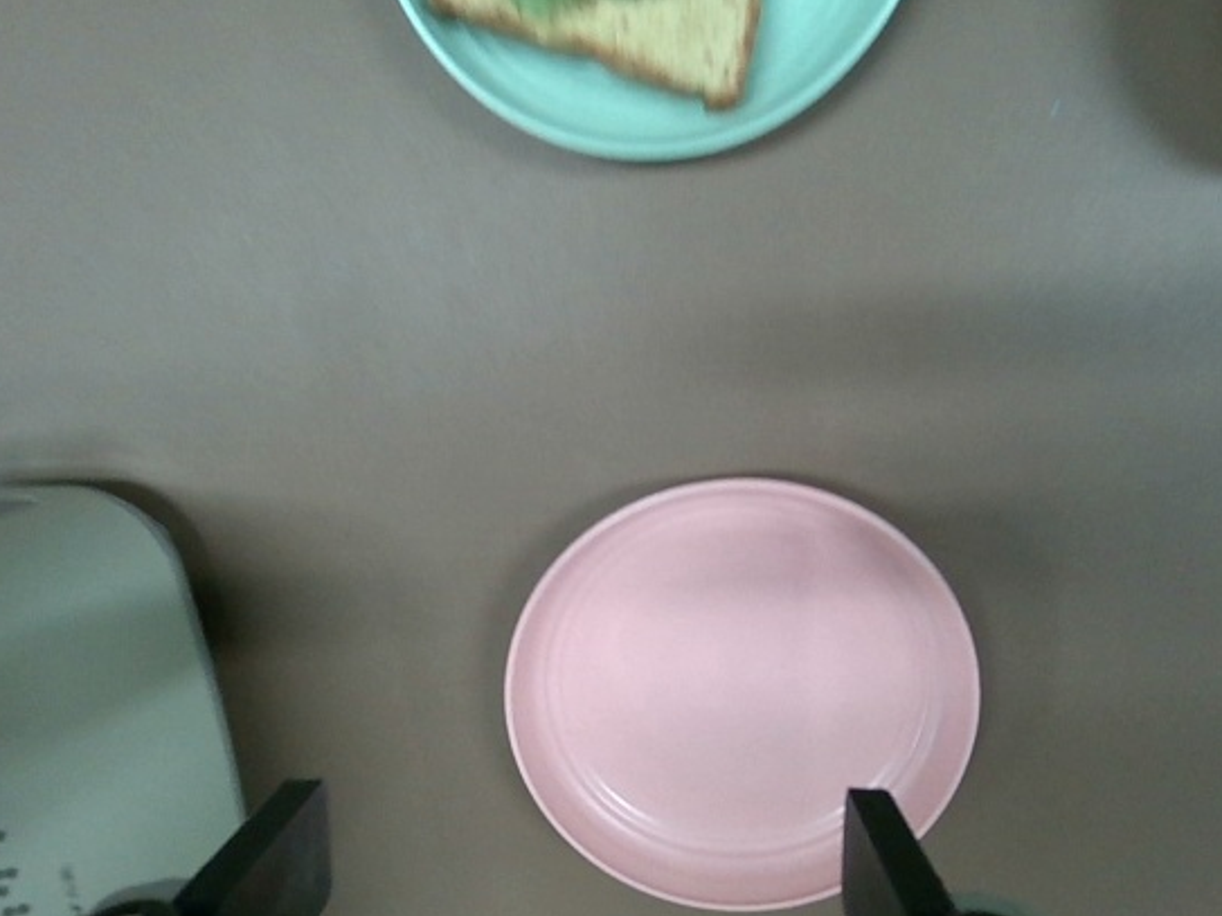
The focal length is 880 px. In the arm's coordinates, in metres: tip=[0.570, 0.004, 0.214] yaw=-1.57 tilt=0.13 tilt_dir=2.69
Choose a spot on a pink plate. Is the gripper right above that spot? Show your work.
Pink plate: at (743, 651)
Where the gripper would land: (647, 549)
Error right in the image ≈ 0.041 m
Error up in the image ≈ -0.048 m
Image right, in the arm's axes = (cos(yaw), sin(yaw)) = (cos(-1.57), sin(-1.57)) = (0.001, -1.000)
Image up, in the arm's axes = (-sin(yaw), cos(yaw)) = (1.000, 0.001)
Move = error right · image right + error up · image up = 0.041 · (0.001, -1.000) + (-0.048) · (1.000, 0.001) = (-0.048, -0.041) m
New position = tip + move = (0.570, 0.004) + (-0.048, -0.041) = (0.522, -0.037) m
Distance to move = √((-0.048)² + (-0.041)²) = 0.063 m
Lined up (within 0.02 m)? 0.063 ≥ 0.02, so no
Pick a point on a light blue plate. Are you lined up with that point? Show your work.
Light blue plate: at (829, 5)
Where the gripper would land: (647, 549)
Error right in the image ≈ 0.071 m
Error up in the image ≈ 0.207 m
Image right, in the arm's axes = (cos(yaw), sin(yaw)) = (cos(-1.57), sin(-1.57)) = (0.001, -1.000)
Image up, in the arm's axes = (-sin(yaw), cos(yaw)) = (1.000, 0.001)
Move = error right · image right + error up · image up = 0.071 · (0.001, -1.000) + 0.207 · (1.000, 0.001) = (0.207, -0.071) m
New position = tip + move = (0.570, 0.004) + (0.207, -0.071) = (0.777, -0.067) m
Distance to move = √(0.207² + (-0.071)²) = 0.219 m
Lined up (within 0.02 m)? 0.219 ≥ 0.02, so no
